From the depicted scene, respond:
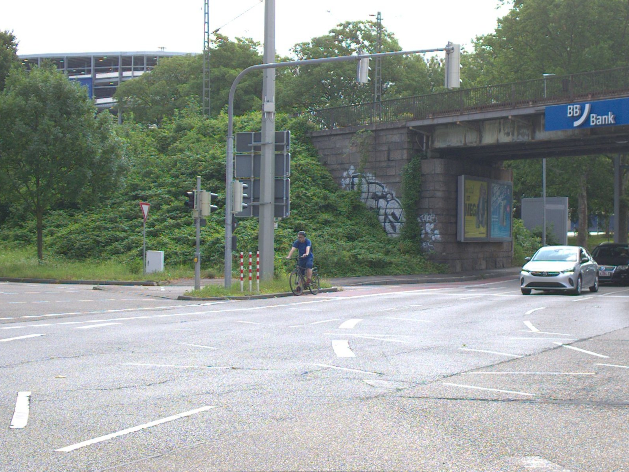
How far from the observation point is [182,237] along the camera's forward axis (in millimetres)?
58720

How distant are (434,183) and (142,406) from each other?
141 feet

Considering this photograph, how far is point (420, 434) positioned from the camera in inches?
463

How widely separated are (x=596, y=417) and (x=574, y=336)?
47.5 ft

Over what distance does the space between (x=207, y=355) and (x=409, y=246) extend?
116ft

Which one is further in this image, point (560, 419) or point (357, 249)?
point (357, 249)

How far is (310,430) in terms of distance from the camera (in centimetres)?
1237

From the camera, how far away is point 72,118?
56.9 metres

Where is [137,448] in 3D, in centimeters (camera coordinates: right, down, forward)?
(-148, 176, 1127)

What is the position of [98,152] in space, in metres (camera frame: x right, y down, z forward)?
(-9.01, -3.47, 56.23)

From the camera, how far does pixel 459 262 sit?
57290 mm

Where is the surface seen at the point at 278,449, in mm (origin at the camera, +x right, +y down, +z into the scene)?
(-290, 1723, 10959)

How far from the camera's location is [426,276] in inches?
2198

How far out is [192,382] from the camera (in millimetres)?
17892

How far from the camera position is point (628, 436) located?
11532 millimetres

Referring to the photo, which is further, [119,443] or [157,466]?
[119,443]

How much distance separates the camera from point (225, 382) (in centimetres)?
1761

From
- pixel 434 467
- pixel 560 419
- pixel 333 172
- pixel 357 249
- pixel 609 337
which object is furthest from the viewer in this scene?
pixel 333 172

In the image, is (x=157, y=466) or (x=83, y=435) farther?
(x=83, y=435)

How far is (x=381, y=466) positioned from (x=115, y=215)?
59.6m

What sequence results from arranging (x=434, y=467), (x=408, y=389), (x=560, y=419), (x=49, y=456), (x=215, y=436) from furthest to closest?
(x=408, y=389)
(x=560, y=419)
(x=215, y=436)
(x=49, y=456)
(x=434, y=467)

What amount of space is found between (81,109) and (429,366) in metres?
39.1

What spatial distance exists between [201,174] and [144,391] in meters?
47.5
